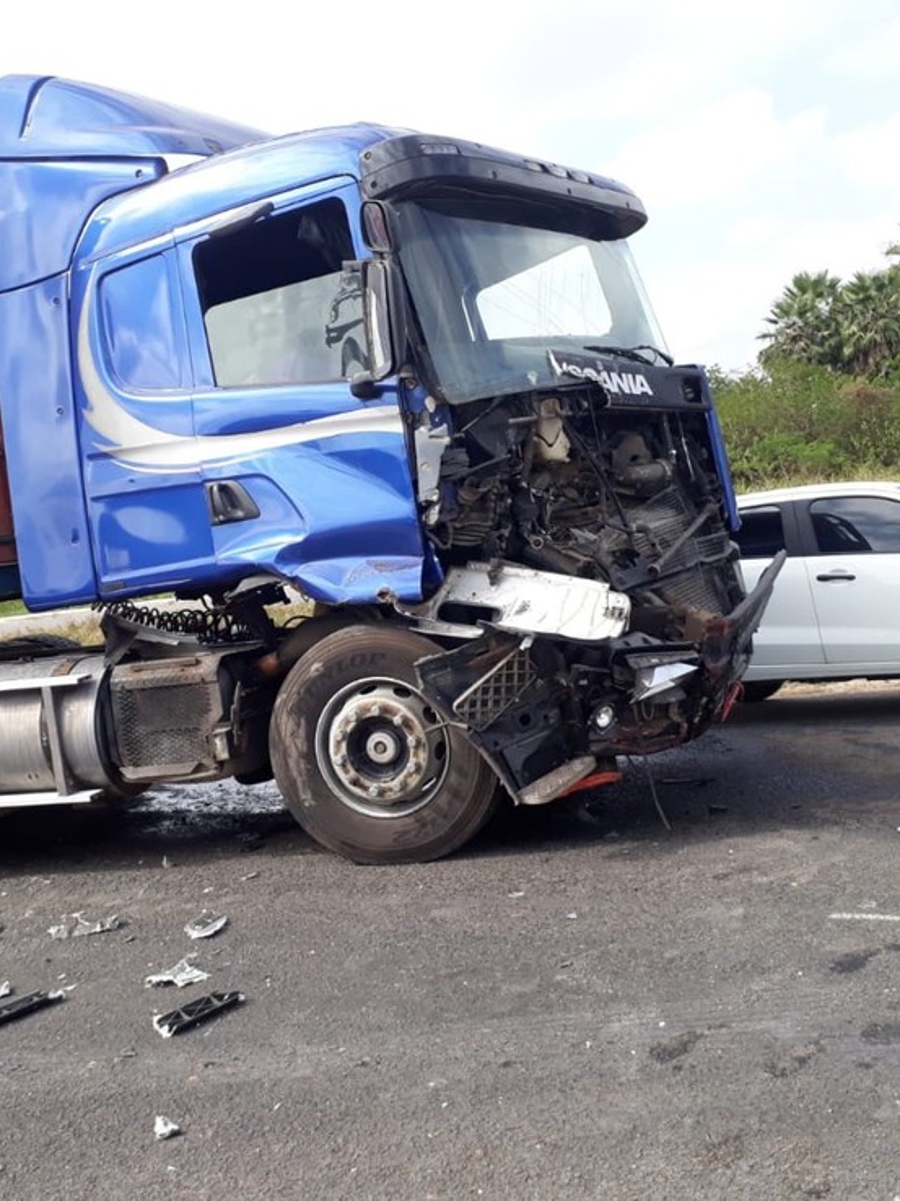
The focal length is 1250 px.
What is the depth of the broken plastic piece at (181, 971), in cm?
448.8
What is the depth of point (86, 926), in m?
5.180
